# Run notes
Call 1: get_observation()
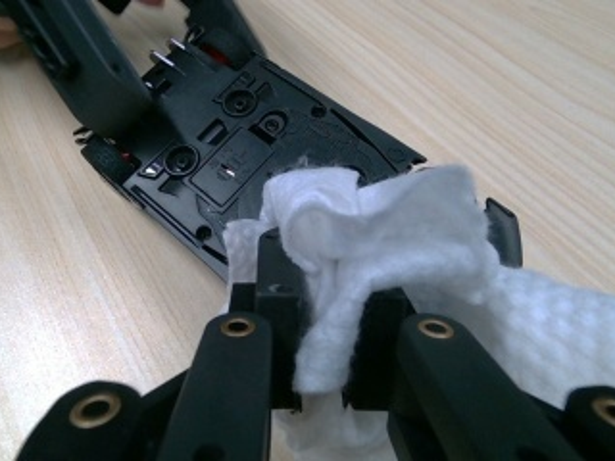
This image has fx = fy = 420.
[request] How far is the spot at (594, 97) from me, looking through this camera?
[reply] about 213 millimetres
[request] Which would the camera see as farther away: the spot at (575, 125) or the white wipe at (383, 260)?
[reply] the spot at (575, 125)
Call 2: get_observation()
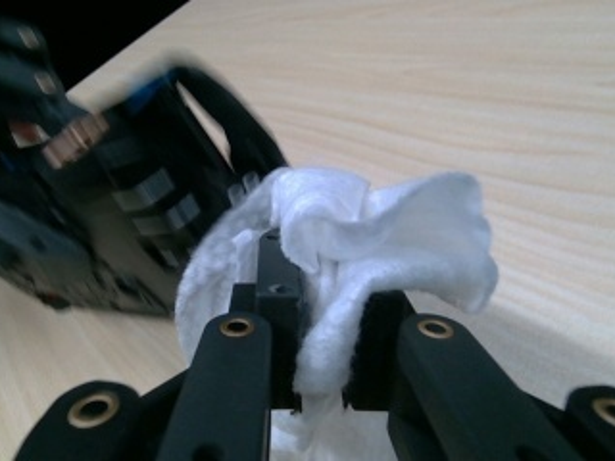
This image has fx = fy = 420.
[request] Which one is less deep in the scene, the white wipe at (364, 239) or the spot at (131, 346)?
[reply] the white wipe at (364, 239)
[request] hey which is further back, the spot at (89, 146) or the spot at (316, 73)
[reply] the spot at (316, 73)
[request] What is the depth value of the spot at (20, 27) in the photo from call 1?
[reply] about 113 millimetres
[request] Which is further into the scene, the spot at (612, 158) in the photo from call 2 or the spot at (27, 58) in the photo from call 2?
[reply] the spot at (612, 158) in the photo from call 2
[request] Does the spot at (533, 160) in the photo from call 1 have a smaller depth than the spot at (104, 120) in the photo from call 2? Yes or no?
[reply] no
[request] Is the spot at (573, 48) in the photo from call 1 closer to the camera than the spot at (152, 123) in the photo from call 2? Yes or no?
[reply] no
